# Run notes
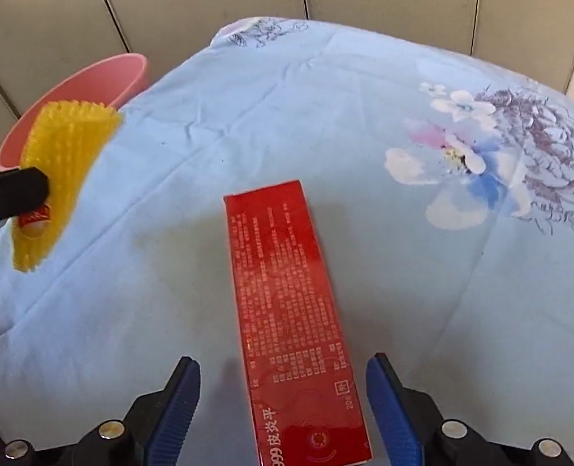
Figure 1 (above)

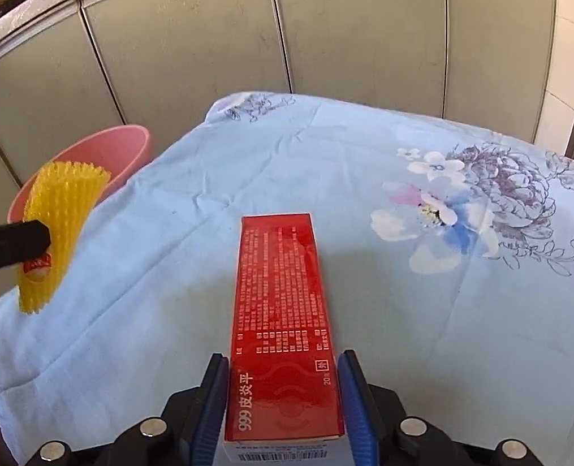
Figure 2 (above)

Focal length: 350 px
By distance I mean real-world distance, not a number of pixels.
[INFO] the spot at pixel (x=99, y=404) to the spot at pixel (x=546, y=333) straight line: 11.0 in
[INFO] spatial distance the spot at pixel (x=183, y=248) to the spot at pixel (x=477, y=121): 36.0 in
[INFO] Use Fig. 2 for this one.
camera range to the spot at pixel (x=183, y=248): 10.3 in
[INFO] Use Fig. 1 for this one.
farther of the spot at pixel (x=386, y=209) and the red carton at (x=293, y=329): The spot at pixel (x=386, y=209)
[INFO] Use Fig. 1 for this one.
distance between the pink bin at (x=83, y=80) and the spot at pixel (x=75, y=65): 13.9 in
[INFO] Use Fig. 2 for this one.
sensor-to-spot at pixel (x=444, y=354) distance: 6.8 in
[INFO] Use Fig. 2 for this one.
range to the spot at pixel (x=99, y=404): 6.8 in
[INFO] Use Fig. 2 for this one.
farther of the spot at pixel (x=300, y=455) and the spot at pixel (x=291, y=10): The spot at pixel (x=291, y=10)
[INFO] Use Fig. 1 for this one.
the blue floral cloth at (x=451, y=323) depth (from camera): 5.8 in
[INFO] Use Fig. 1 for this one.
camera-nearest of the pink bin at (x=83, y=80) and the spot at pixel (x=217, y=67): The spot at pixel (x=217, y=67)
